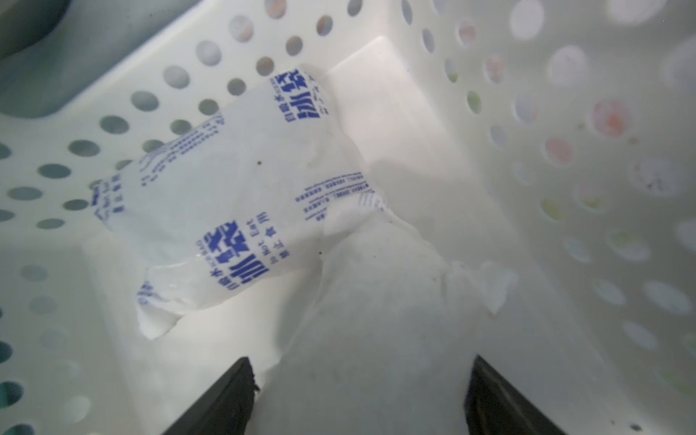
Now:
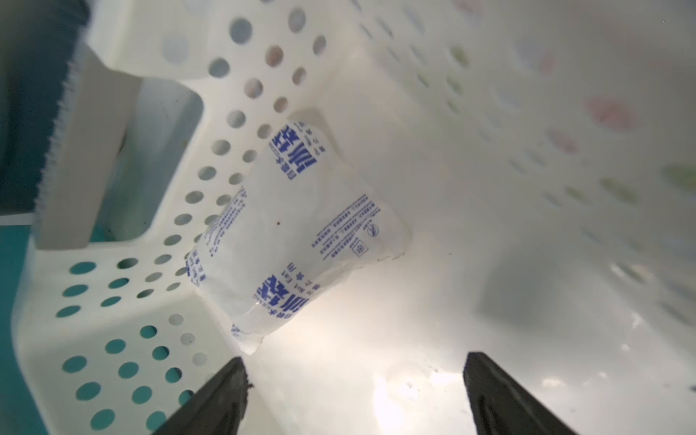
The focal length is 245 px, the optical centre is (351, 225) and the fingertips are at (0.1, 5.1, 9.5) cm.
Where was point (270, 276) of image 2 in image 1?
[231, 222]
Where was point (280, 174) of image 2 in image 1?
[276, 112]
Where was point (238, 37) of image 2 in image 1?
out of view
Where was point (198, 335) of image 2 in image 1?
[63, 304]
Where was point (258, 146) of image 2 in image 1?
[251, 80]
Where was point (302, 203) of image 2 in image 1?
[295, 151]
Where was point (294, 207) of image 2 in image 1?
[285, 152]
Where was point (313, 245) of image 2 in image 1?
[297, 199]
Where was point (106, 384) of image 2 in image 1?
out of view
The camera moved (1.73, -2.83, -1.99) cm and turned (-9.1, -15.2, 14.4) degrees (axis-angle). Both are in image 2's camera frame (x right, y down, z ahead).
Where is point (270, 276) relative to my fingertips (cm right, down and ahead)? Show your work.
Match in image 1: (231, 222)
Lens distortion: small
Corrected for the turn = (231, 222) rotated by (9.1, 15.2, -14.4) degrees = (301, 205)
Disparity in y = 205 - 276 = -71 px
Pixels from centre = 205 - 225 = -20 px
Depth = (focal length * move down - pixels from centre * move ahead) / disparity = (245 * (-2.83) - (-20) * (-1.99)) / (-71) = (-693.35 - 39.8) / (-71) = -733.15 / (-71) = 10.3 cm
Right of the camera = (x - centre x) * depth / focal length = (270 - 351) * 10.3 / 245 = -3.4 cm
Down from the camera = (y - centre y) * depth / focal length = (276 - 225) * 10.3 / 245 = 2.1 cm
From the fingertips = (right, down, depth) - fingertips = (-3.4, 2.1, 10.3) - (0.1, 5.1, 9.5) = (-3.5, -3.0, 0.8) cm
Between the fingers? no
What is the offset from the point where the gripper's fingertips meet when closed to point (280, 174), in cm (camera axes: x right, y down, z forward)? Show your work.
Match in image 1: (276, 112)
Lens distortion: small
Corrected for the turn = (276, 112) rotated by (9.1, 15.2, -14.4) degrees = (309, 85)
Disparity in y = 85 - 174 = -89 px
Pixels from centre = 85 - 225 = -140 px
Depth = (focal length * move down - pixels from centre * move ahead) / disparity = (245 * (-2.83) - (-140) * (-1.99)) / (-89) = (-693.35 - 278.6) / (-89) = -971.95 / (-89) = 10.9 cm
Right of the camera ≈ -3.1 cm
Down from the camera ≈ -2.1 cm
From the fingertips = (right, down, depth) - fingertips = (-3.1, -2.1, 10.9) - (0.1, 5.1, 9.5) = (-3.2, -7.2, 1.4) cm
Between the fingers? no
